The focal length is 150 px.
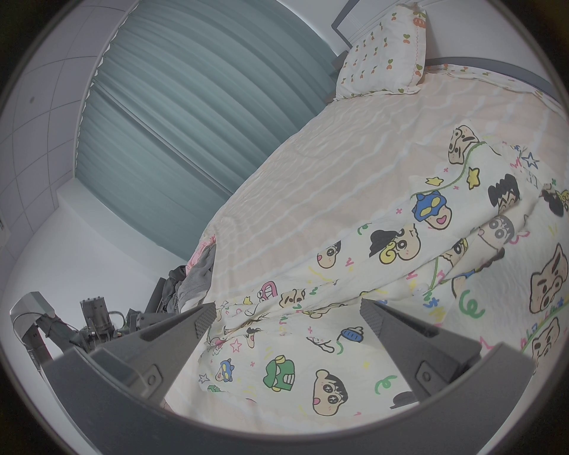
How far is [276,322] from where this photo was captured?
0.557 ft

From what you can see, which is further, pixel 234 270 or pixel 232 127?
pixel 232 127

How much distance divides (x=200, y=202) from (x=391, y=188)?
1.90 metres

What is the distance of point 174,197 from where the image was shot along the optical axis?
5.262 ft

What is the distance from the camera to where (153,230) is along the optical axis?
74.25 inches

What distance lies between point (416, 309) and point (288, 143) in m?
1.09

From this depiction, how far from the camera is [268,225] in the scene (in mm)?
420

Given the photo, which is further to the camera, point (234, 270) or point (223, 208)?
point (223, 208)

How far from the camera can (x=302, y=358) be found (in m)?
0.14

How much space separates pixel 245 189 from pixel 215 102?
0.92 metres

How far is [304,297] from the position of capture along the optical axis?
0.19m

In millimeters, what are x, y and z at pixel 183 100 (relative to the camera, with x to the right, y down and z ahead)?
(-934, -1180, 1005)

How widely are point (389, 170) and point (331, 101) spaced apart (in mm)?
1292

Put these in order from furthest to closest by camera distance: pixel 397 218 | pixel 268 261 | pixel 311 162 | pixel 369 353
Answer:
pixel 311 162
pixel 268 261
pixel 397 218
pixel 369 353

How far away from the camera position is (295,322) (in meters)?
0.15

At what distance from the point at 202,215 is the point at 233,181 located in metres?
0.64

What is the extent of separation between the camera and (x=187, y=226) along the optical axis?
6.193ft

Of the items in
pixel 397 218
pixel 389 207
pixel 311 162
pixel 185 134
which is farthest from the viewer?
pixel 185 134

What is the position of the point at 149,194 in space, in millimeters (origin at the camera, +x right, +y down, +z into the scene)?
(-1725, -422, 1549)

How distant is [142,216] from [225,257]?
2205 mm

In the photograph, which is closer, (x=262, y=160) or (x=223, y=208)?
(x=223, y=208)

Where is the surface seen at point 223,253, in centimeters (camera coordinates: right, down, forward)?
(-23.8, 10.2, 57.5)

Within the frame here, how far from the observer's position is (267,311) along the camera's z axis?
211mm
